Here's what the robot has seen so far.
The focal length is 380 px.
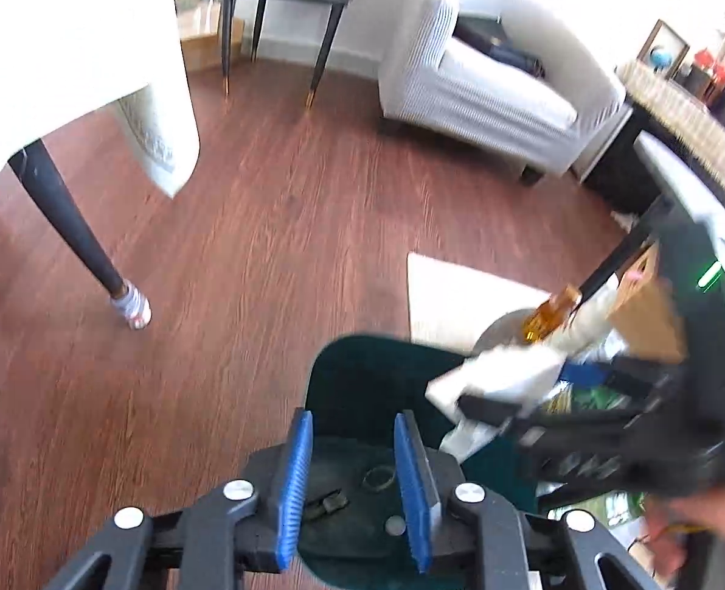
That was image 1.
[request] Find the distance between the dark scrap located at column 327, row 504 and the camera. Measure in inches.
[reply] The dark scrap located at column 327, row 504 sits about 16.9 in away.
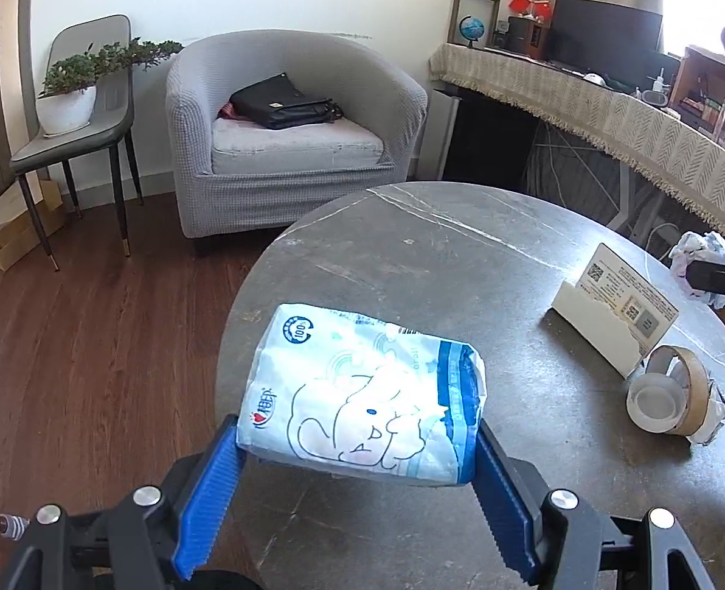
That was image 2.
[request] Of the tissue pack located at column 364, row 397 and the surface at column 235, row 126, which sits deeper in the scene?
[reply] I think the surface at column 235, row 126.
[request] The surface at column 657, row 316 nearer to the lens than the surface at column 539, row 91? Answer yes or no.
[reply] Yes
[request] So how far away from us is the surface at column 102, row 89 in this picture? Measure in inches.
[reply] It's about 36.9 in away.
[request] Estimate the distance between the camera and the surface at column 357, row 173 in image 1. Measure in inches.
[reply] Somewhere near 38.6 in.
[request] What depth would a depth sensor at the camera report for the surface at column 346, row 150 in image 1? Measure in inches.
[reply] Roughly 41.0 in.
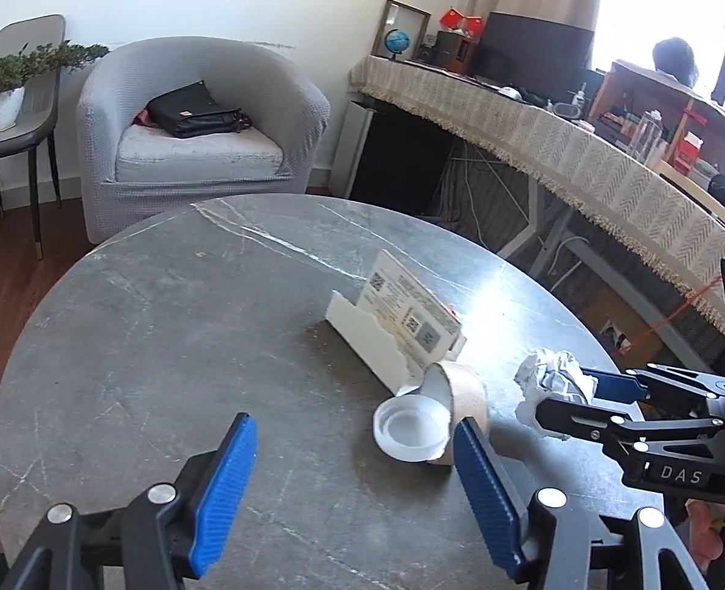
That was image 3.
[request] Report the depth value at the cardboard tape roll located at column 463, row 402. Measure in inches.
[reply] 6.5 in or so.
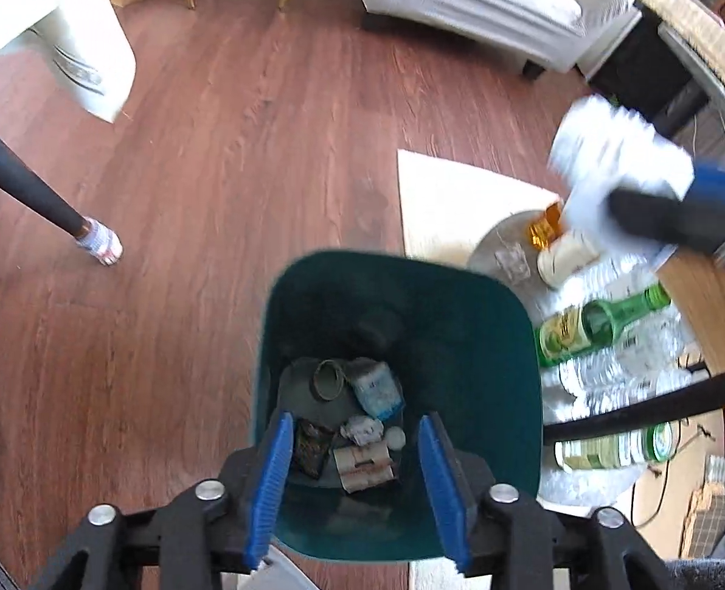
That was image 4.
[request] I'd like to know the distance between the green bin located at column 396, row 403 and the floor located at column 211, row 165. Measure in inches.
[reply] Close to 20.2 in.
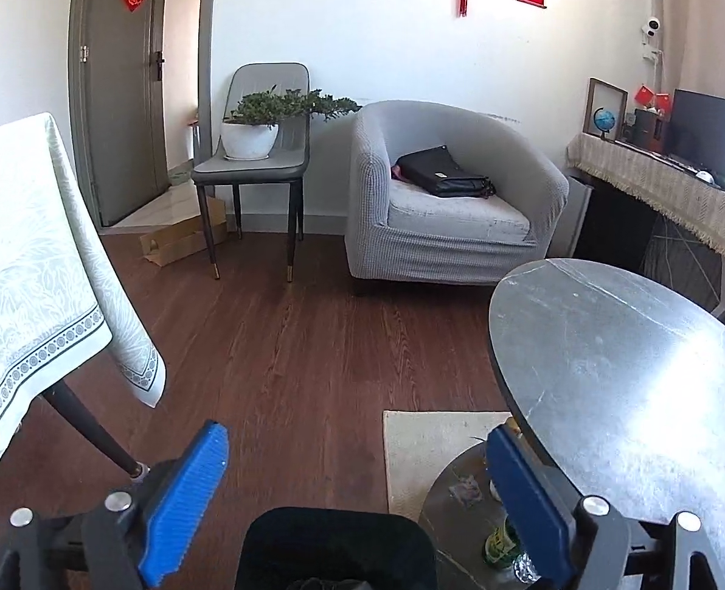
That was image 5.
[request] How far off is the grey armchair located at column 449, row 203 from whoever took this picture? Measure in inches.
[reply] About 46.0 in from the camera.
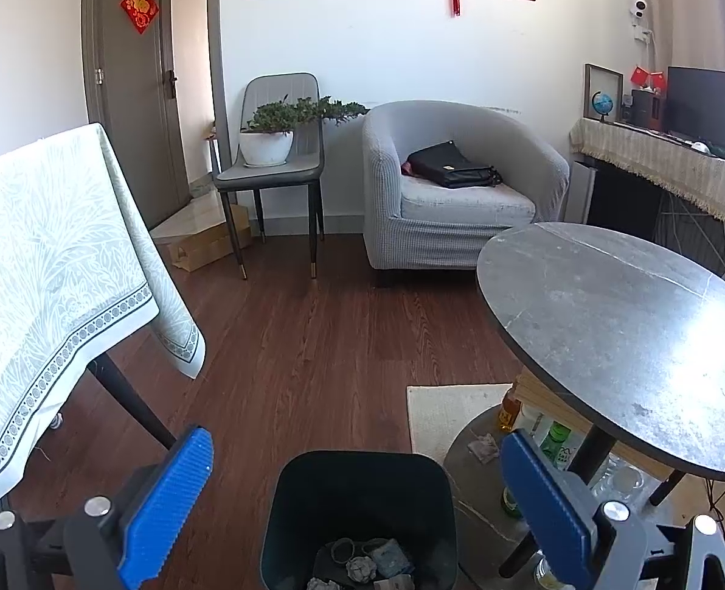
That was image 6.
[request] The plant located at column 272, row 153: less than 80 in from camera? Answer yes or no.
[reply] Yes
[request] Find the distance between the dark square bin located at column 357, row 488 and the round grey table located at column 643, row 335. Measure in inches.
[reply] Estimated: 17.1 in.
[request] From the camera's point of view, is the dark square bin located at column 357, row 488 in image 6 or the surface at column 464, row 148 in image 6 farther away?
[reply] It's the surface at column 464, row 148 in image 6.
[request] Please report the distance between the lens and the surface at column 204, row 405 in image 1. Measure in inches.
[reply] Roughly 20.5 in.
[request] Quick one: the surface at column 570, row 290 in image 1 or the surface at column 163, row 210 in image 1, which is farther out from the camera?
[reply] The surface at column 163, row 210 in image 1 is the farther one.
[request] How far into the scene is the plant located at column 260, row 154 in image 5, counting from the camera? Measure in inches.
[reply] The depth is 51.2 in.
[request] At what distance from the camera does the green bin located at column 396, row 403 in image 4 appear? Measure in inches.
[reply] Somewhere near 19.8 in.
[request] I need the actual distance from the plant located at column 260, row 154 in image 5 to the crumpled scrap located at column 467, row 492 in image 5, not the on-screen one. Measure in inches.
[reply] Around 50.1 in.
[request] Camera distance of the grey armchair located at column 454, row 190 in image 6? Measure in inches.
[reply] It's 49.6 in away.
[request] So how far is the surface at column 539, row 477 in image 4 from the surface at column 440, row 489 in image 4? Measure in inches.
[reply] Close to 8.5 in.
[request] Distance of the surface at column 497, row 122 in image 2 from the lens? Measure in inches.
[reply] Looks like 55.7 in.
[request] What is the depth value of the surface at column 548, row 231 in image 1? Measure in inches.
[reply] The surface at column 548, row 231 in image 1 sits about 43.9 in away.
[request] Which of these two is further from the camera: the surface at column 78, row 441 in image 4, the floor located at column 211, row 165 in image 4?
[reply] The more distant is the floor located at column 211, row 165 in image 4.
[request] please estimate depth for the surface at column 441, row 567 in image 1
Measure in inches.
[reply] It's roughly 2.5 in from the lens.
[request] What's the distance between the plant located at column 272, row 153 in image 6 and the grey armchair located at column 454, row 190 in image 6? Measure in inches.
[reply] My estimate is 27.8 in.
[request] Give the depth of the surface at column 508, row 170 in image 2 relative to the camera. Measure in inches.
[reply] I'd say 62.7 in.
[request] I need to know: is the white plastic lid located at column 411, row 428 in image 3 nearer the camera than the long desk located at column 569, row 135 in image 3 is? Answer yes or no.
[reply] Yes
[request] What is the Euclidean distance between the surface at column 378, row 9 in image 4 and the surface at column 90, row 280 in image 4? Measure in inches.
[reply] Best guess: 36.9 in.
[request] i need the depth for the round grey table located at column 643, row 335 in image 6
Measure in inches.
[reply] Its depth is about 11.1 in.
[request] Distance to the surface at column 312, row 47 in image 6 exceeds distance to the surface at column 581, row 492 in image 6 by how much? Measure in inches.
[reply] Approximately 53.4 in.
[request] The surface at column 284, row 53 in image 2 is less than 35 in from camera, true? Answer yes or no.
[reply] No
